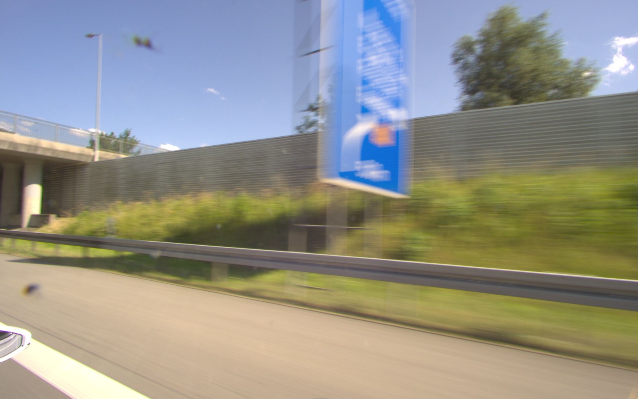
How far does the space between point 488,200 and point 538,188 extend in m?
1.45

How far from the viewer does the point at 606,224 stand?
7103 mm

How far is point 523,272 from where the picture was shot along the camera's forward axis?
22.6ft

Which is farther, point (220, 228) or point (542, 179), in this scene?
point (220, 228)

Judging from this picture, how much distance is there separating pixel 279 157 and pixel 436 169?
6916mm

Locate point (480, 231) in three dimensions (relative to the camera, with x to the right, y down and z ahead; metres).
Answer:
(4.06, 0.62, 8.19)

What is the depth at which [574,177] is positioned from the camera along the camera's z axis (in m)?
9.09

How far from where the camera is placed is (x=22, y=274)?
7.63m

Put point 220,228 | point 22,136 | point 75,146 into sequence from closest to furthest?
point 220,228
point 22,136
point 75,146

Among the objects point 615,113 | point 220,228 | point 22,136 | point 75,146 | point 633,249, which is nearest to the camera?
point 633,249

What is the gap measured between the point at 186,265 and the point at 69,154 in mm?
17723

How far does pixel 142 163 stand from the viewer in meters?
20.0

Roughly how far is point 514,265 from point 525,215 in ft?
5.57

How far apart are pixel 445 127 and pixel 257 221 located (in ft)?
24.3

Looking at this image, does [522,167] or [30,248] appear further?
[30,248]

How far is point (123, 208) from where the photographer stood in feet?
59.2

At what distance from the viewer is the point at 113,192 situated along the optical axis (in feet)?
70.1

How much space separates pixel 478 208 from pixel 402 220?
6.86 ft

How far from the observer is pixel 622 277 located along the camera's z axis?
6148 mm

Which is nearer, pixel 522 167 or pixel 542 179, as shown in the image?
pixel 542 179

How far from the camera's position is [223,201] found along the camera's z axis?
13829 mm

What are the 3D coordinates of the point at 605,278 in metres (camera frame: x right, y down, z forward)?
(5.42, 1.32, 6.18)

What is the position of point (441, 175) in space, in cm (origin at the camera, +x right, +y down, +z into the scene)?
(422, -100, 1127)
